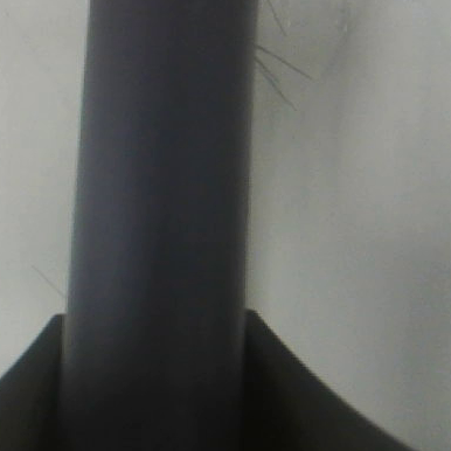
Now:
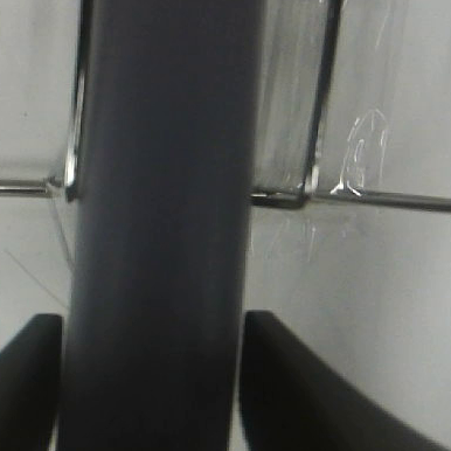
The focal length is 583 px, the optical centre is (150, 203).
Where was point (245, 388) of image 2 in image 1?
on the gripper
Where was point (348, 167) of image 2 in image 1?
out of view
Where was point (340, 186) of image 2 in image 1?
out of view
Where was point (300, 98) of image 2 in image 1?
out of view
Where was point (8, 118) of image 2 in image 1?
out of view
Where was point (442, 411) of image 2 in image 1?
out of view
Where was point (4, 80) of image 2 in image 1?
out of view
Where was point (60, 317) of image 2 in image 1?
on the gripper
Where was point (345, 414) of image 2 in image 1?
on the gripper
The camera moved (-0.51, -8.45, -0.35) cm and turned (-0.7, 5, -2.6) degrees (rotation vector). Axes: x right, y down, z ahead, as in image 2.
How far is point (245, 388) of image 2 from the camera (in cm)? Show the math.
In image 1: it moves with the camera, so can't triangulate
Estimated depth ≈ 10.0 cm
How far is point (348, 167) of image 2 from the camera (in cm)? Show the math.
In image 1: out of view, so can't triangulate
Estimated depth ≈ 20.7 cm
